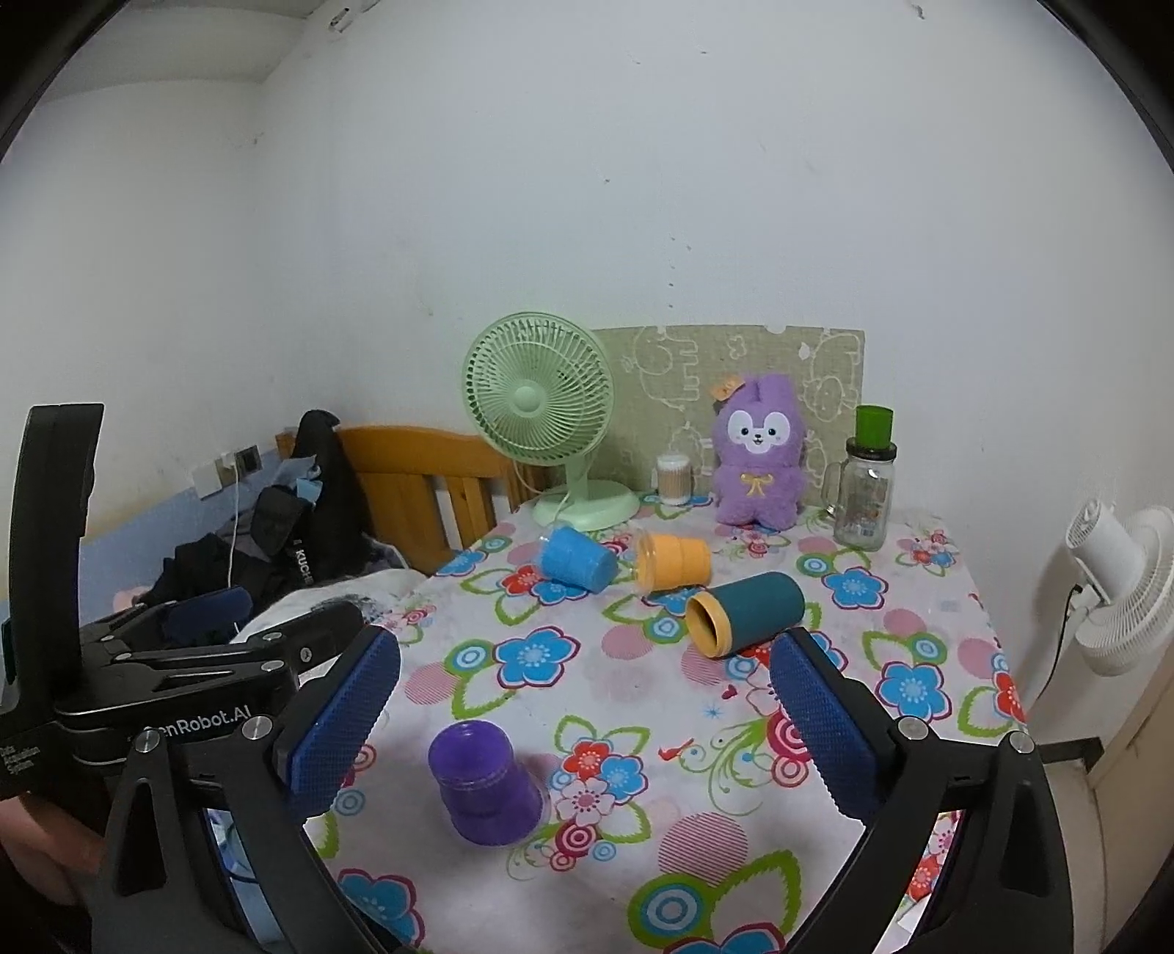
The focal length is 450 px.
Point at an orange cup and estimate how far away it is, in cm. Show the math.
Location: (666, 561)
Endpoints: (673, 536), (673, 588)
Apparent size = 588 - 536 = 52 px
Real size ≈ 5.9 cm
Depth = focal length * real size / apparent size = 450 * 5.9 / 52 = 51.1 cm
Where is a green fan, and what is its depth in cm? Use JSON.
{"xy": [540, 392], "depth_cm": 56.7}
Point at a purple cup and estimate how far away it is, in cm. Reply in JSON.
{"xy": [491, 796], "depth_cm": 22.4}
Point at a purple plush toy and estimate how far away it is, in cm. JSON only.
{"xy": [760, 481], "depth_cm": 59.7}
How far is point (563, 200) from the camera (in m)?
0.645
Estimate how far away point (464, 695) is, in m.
0.388
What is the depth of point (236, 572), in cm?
86.5
